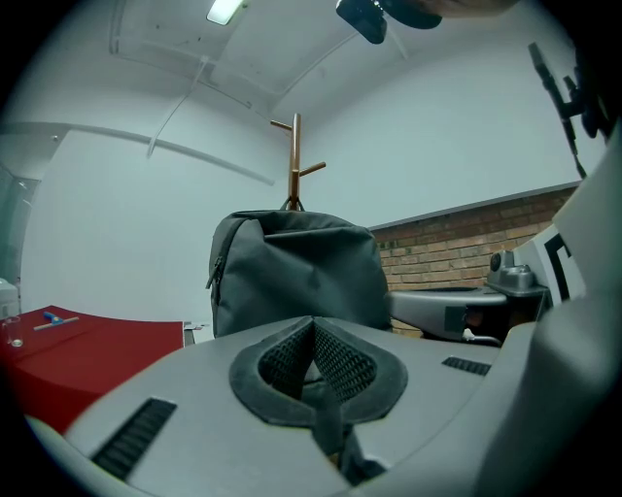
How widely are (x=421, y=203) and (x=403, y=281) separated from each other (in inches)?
19.61

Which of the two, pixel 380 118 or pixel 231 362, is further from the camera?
pixel 380 118

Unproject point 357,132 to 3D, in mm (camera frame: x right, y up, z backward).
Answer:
(405, 1005, -1066)

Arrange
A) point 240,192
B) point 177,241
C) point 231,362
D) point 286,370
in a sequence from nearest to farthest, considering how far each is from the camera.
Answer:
1. point 231,362
2. point 286,370
3. point 177,241
4. point 240,192

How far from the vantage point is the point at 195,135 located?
37.43 inches

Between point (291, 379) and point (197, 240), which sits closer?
point (291, 379)

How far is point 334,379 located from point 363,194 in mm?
1107

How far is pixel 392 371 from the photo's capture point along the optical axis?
42 mm

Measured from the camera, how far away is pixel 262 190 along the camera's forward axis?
4.817ft

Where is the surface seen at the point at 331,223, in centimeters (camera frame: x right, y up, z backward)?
(4.0, 4.4, -27.5)

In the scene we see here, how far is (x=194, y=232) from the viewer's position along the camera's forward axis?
0.989 meters

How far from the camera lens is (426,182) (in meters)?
0.701

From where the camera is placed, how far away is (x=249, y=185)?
4.455 ft

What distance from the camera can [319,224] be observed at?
0.273m

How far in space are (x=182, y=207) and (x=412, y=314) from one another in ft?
4.667

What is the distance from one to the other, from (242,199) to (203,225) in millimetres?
442

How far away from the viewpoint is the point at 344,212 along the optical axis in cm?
111.7
